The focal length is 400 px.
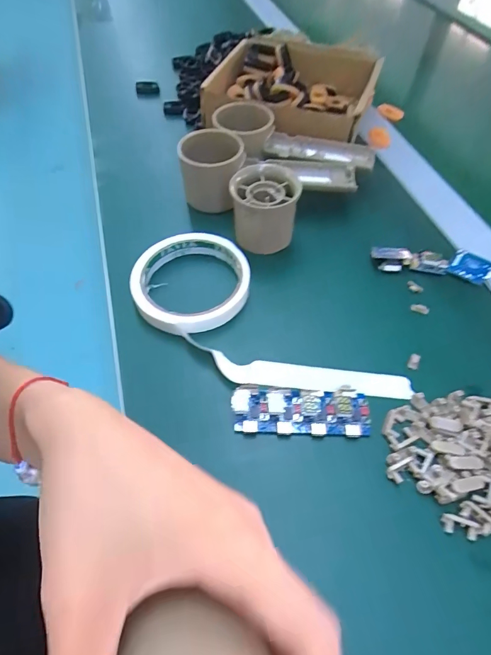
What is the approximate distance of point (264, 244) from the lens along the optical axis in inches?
13.27

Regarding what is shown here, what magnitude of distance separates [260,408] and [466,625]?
15.2cm

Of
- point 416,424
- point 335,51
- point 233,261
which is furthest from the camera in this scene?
point 335,51

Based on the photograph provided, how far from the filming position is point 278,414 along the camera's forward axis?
10.07 inches

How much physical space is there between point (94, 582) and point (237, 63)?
0.494 meters

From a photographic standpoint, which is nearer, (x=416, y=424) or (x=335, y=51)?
(x=416, y=424)

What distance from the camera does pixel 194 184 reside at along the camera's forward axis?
0.365 meters

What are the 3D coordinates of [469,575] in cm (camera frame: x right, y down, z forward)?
(11.9, 13.2, 21.2)

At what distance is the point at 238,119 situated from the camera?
1.282ft

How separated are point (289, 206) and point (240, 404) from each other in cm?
15.6

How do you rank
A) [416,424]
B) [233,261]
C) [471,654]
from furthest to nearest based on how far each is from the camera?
[233,261]
[416,424]
[471,654]

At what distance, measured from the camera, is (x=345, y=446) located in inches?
9.86

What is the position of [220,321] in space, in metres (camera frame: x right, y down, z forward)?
(-0.019, -0.004, 0.296)

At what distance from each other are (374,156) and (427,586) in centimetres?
34.9

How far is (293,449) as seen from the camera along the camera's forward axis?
0.830 feet

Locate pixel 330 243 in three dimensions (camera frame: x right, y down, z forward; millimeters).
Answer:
(74, -73, 345)

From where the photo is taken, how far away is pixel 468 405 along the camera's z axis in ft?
0.838

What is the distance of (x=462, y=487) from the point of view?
228 mm

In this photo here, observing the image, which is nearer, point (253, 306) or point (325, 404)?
point (325, 404)

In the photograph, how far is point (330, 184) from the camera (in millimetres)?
358

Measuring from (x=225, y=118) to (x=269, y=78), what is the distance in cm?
12.1

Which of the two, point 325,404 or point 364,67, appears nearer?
point 325,404

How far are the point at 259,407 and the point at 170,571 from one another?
13.1 centimetres
